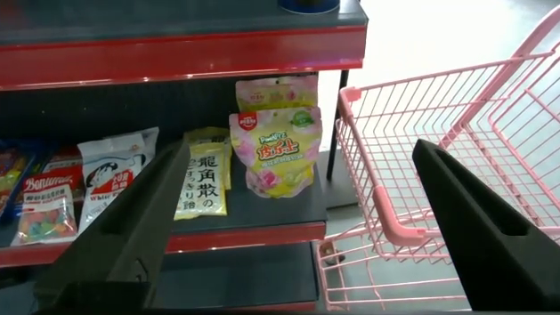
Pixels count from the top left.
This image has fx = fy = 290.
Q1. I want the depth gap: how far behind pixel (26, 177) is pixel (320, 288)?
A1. About 0.228 m

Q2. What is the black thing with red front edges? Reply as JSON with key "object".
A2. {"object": "shelf"}

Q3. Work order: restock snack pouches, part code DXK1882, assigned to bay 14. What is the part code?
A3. The part code is DXK1882.

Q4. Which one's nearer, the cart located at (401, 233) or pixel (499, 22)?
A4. The cart located at (401, 233)

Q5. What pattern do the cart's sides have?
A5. The cart's sides have an open grid pattern of thin wires.

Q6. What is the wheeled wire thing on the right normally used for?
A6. Carrying goods while shopping

